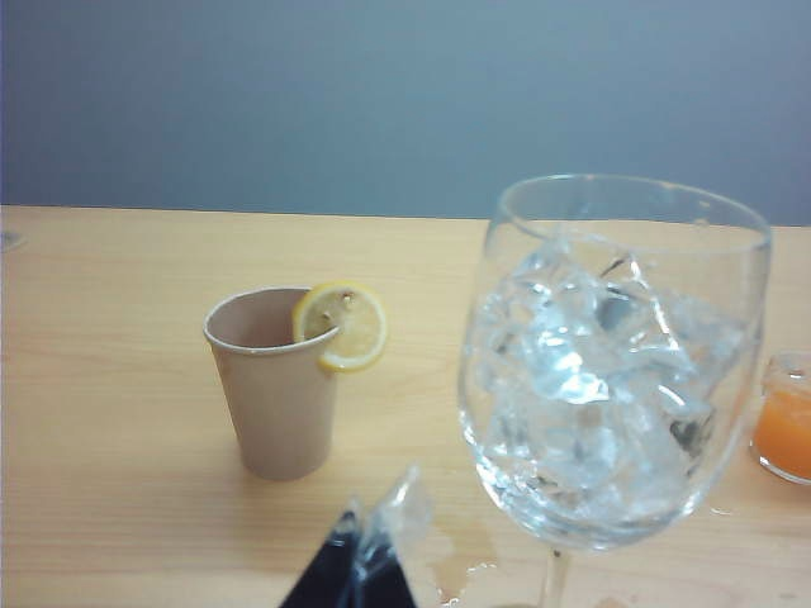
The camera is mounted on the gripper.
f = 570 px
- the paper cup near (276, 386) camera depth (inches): 11.5
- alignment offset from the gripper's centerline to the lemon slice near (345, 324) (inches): 1.2 left, then 3.0 down
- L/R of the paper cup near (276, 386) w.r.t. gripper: left
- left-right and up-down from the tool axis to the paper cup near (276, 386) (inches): 2.5 left, then 3.9 down
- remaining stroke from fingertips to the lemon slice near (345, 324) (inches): 7.6
